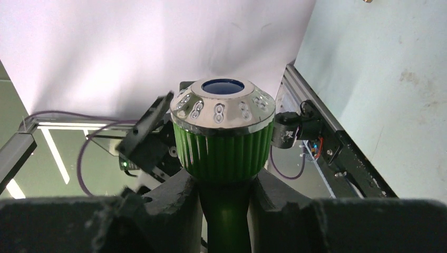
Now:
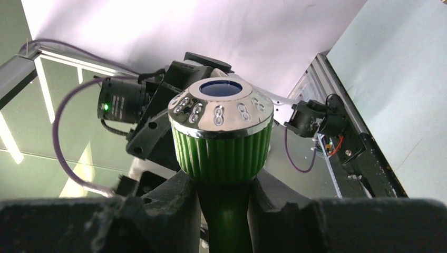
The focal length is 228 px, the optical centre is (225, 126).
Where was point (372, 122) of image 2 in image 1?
[342, 119]
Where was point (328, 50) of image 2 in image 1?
[294, 60]
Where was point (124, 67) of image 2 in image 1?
[114, 119]
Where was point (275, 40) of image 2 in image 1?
[244, 63]
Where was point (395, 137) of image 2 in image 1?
[363, 129]
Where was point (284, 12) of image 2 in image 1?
[244, 37]
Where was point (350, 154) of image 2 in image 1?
[331, 153]
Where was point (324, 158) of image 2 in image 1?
[313, 162]
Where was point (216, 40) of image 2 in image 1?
[190, 75]
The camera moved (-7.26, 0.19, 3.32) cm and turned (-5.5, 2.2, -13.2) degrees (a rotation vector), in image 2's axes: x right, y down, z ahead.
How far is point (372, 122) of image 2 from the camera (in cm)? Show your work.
Match in image 1: (342, 119)
Lens distortion: small
Without the rotation = (342, 119) rotated by (5.5, -2.2, 13.2) degrees = (332, 123)
Parallax in x = 332 − 372 = -40 px
Pixels from centre = 332 − 225 = 107 px
Depth = (focal length × move right − pixels from centre × move ahead) ÷ parallax = (228 × (-7.26) − 107 × 3.32) ÷ (-40) = (-1655.28 − 355.24) ÷ (-40) = -2010.52 ÷ (-40) = 50.3 cm
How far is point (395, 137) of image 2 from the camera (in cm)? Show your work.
Match in image 1: (363, 129)
Lens distortion: small
Without the rotation = (363, 129) rotated by (5.5, -2.2, 13.2) degrees = (349, 137)
Parallax in x = 349 − 395 = -46 px
Pixels from centre = 349 − 225 = 124 px
Depth = (focal length × move right − pixels from centre × move ahead) ÷ parallax = (228 × (-7.26) − 124 × 3.32) ÷ (-46) = (-1655.28 − 411.68) ÷ (-46) = -2066.96 ÷ (-46) = 44.9 cm
